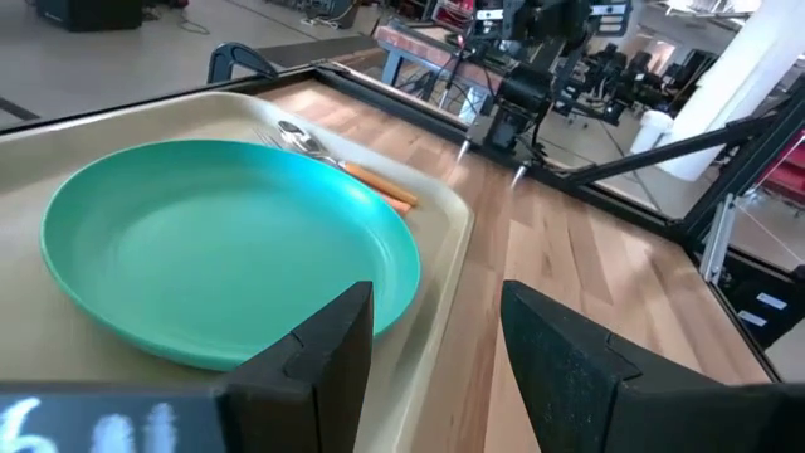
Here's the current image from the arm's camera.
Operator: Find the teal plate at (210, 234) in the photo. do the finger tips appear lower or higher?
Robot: In the photo, the finger tips appear lower than the teal plate at (210, 234).
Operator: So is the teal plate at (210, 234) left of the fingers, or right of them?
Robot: For the teal plate at (210, 234), it's left.
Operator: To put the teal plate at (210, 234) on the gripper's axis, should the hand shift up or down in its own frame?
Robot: Go down.
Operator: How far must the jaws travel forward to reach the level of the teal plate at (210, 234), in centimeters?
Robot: That'd be 20.1 centimeters.
